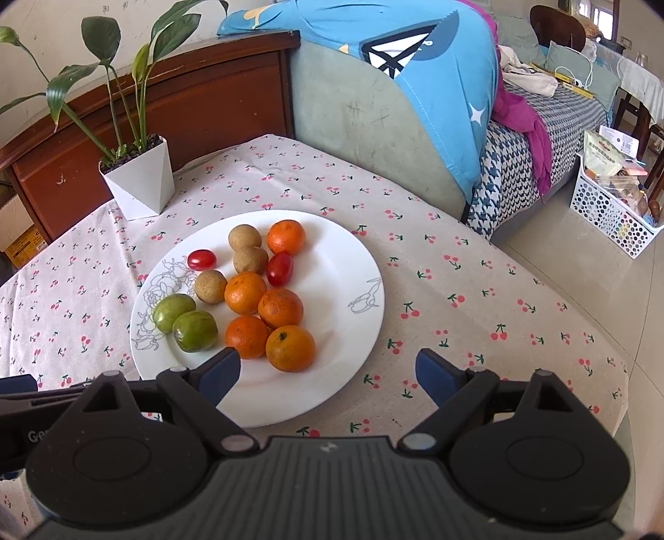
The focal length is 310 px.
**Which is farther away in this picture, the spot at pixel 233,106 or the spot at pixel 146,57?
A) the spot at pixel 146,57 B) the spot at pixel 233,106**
B)

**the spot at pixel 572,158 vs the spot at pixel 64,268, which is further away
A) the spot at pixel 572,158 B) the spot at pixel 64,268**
A)

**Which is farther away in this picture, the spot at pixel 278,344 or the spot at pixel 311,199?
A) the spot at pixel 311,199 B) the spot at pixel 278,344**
A)

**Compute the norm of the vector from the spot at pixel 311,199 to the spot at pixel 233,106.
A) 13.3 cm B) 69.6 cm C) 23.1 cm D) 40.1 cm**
C)

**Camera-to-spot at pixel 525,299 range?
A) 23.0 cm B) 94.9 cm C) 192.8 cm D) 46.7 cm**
A)

